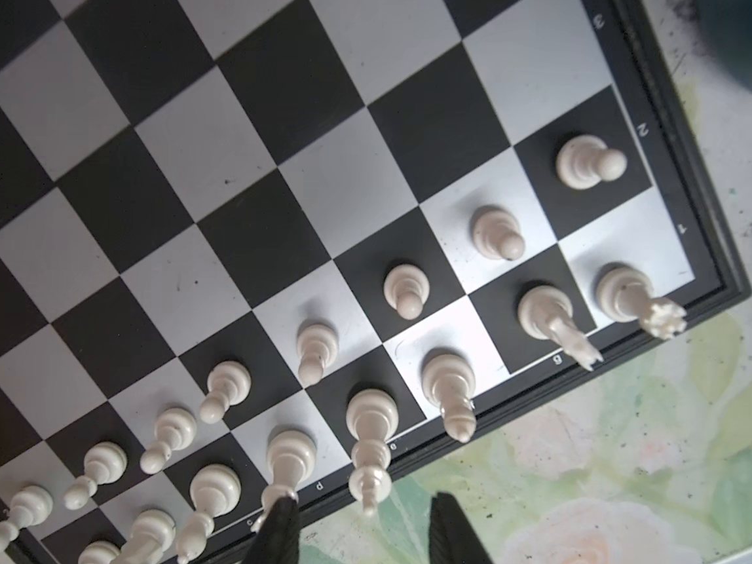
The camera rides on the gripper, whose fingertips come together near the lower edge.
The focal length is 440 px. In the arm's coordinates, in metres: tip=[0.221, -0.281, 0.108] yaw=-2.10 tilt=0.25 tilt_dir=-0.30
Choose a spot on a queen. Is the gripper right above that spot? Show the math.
Queen: pixel (290, 454)
Going straight down, the gripper lands at: (373, 367)
Error right in the image: about -0.032 m
Error up in the image: about -0.030 m
Image right, in the arm's axes = (cos(yaw), sin(yaw)) = (cos(-2.10), sin(-2.10)) = (-0.505, -0.863)
Image up, in the arm's axes = (-sin(yaw), cos(yaw)) = (0.863, -0.505)
Move = error right * image right + error up * image up = -0.032 * (-0.505, -0.863) + (-0.030) * (0.863, -0.505) = (-0.010, 0.043) m
Goal = tip + move = (0.221, -0.281) + (-0.010, 0.043) = (0.211, -0.238) m
Length of the move = sqrt((-0.010)^2 + 0.043^2) = 0.044 m
Lined up (within 0.02 m)? 0.044 >= 0.02, so no
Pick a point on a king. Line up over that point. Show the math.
King: pixel (369, 418)
Going straight down, the gripper lands at: (373, 367)
Error right in the image: about -0.001 m
Error up in the image: about -0.014 m
Image right, in the arm's axes = (cos(yaw), sin(yaw)) = (cos(-2.10), sin(-2.10)) = (-0.505, -0.863)
Image up, in the arm's axes = (-sin(yaw), cos(yaw)) = (0.863, -0.505)
Move = error right * image right + error up * image up = -0.001 * (-0.505, -0.863) + (-0.014) * (0.863, -0.505) = (-0.012, 0.008) m
Goal = tip + move = (0.221, -0.281) + (-0.012, 0.008) = (0.209, -0.273) m
Length of the move = sqrt((-0.012)^2 + 0.008^2) = 0.014 m
Lined up before the move (within 0.02 m)? 0.014 < 0.02, so yes
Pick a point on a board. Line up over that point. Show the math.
Board: pixel (188, 118)
Going straight down, the gripper lands at: (373, 367)
Error right in the image: about -0.063 m
Error up in the image: about 0.086 m
Image right, in the arm's axes = (cos(yaw), sin(yaw)) = (cos(-2.10), sin(-2.10)) = (-0.505, -0.863)
Image up, in the arm's axes = (-sin(yaw), cos(yaw)) = (0.863, -0.505)
Move = error right * image right + error up * image up = -0.063 * (-0.505, -0.863) + 0.086 * (0.863, -0.505) = (0.106, 0.011) m
Goal = tip + move = (0.221, -0.281) + (0.106, 0.011) = (0.327, -0.270) m
Length of the move = sqrt(0.106^2 + 0.011^2) = 0.107 m
Lined up before the move (within 0.02 m)? 0.107 >= 0.02, so no
